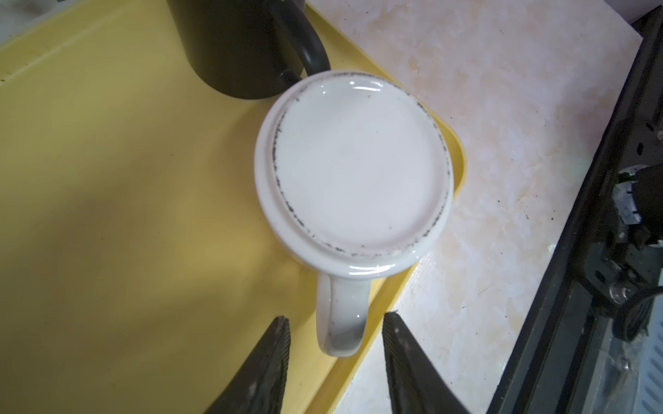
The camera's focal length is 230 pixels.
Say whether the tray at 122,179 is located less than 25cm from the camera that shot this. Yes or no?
yes

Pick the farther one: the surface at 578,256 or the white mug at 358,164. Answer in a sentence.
Of the surface at 578,256 and the white mug at 358,164, the more distant from the viewpoint is the surface at 578,256.

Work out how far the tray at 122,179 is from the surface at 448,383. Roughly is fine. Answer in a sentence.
The actual distance between the tray at 122,179 and the surface at 448,383 is close to 24cm.

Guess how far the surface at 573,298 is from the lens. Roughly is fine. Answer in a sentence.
The estimated depth of the surface at 573,298 from the camera is 19cm.

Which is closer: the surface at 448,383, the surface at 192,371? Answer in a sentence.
Of the surface at 192,371 and the surface at 448,383, the one nearer the lens is the surface at 192,371.

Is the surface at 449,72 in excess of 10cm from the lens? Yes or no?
yes

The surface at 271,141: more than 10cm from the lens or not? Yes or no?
no

